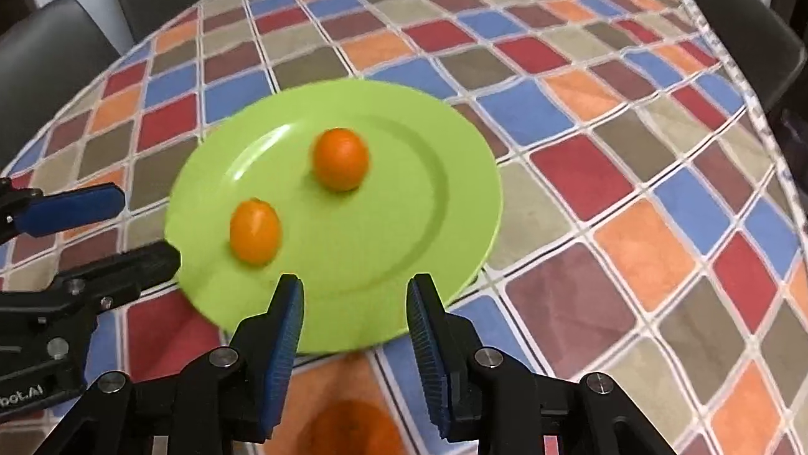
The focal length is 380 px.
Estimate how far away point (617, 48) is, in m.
0.365
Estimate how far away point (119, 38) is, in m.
0.886
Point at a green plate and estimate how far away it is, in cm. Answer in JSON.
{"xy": [427, 205], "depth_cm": 23.8}
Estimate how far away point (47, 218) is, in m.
0.133
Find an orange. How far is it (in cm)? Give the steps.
Pixel: (340, 158)
Edges: (340, 128), (340, 191)
Size in pixels = 191 − 128 = 63 px
True size ≈ 3.9 cm
Distance from the camera = focal length × true size ÷ size in pixels = 380 × 3.9 ÷ 63 = 23.5 cm
